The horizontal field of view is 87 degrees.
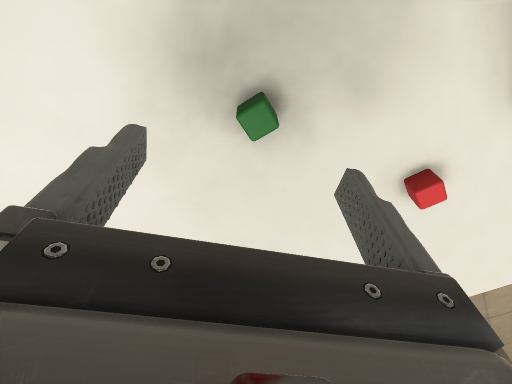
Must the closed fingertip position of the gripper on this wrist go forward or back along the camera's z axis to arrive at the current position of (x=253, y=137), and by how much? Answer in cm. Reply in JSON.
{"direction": "forward", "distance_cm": 4.2}

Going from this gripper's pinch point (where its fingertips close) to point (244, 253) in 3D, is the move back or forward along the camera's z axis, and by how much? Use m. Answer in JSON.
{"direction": "back", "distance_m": 0.086}

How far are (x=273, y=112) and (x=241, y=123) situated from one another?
0.02m

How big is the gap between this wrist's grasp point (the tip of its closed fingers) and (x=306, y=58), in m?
0.09

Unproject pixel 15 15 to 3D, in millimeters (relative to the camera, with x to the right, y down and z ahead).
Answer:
(-151, -111, 168)

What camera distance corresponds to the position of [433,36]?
181 mm

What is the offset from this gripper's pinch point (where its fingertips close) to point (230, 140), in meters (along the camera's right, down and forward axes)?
(-0.017, -0.026, 0.069)

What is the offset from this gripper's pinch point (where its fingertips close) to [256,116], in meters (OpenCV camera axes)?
(0.004, -0.036, 0.033)

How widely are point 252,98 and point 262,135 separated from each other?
28 millimetres

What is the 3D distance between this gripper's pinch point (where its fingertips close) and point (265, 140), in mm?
76

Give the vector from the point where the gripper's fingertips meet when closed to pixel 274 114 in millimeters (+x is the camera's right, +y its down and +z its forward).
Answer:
(17, -39, 39)

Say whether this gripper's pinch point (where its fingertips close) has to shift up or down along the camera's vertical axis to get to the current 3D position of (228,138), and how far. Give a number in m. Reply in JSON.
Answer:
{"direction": "up", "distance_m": 0.028}

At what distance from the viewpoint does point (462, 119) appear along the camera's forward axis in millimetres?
215

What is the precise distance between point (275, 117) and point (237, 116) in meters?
0.03

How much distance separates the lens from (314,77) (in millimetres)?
194

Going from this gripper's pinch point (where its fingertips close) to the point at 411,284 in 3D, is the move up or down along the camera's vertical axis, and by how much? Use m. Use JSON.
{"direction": "down", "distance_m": 0.040}

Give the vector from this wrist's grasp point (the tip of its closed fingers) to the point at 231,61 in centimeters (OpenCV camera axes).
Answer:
(-1.3, -7.5, 3.5)

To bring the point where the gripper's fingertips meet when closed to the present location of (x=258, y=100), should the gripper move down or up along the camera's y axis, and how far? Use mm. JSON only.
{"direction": "up", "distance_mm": 46}

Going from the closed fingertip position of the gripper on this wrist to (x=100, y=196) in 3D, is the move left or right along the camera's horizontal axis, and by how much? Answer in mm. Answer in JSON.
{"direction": "left", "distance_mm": 50}

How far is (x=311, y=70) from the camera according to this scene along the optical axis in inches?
7.53
